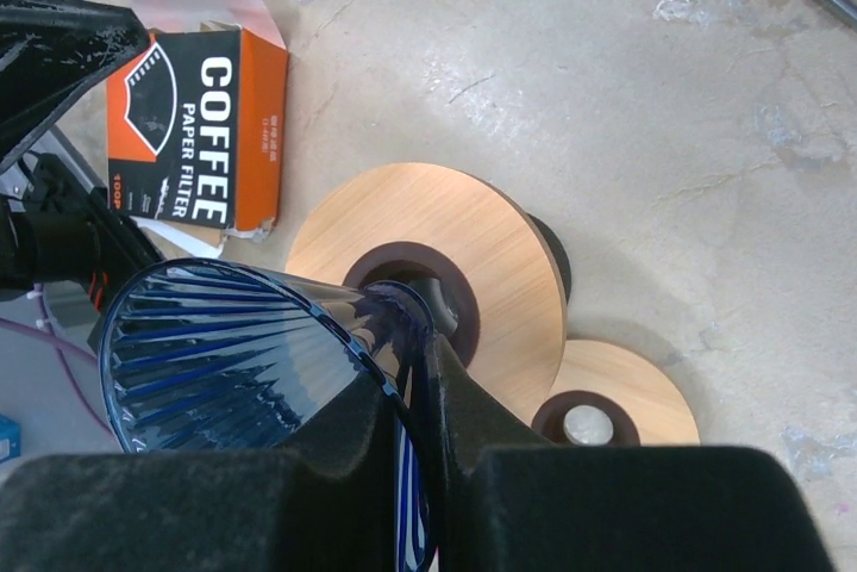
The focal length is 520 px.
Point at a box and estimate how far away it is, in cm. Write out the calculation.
Position in the image: (194, 98)
Opposite edges: (187, 233), (200, 31)
Apparent span = sqrt((200 - 187)^2 + (233 - 31)^2) = 202 px
Real span: about 13.7 cm
Distance from the camera = focal length * real span / apparent span = 520 * 13.7 / 202 = 35.3 cm
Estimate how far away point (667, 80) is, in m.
0.279
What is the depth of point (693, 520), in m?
0.031
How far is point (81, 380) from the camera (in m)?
0.528
